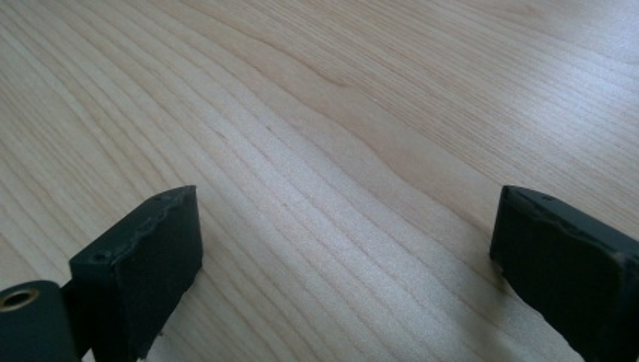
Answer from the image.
is the camera less than 0.043 m away from the spot at pixel (433, 269)
=> No.
what is distance between the spot at pixel (379, 177) and the spot at pixel (112, 138)
(in m)
=> Roughly 0.100 m.
If you measured from the camera, would the spot at pixel (501, 275) or the spot at pixel (614, 86) be closer?
=> The spot at pixel (501, 275).
Is the spot at pixel (112, 138) or the spot at pixel (171, 254) the nearer one?
=> The spot at pixel (171, 254).
How far away from the viewer does the spot at pixel (424, 293) sit in m?
=> Roughly 0.095 m.
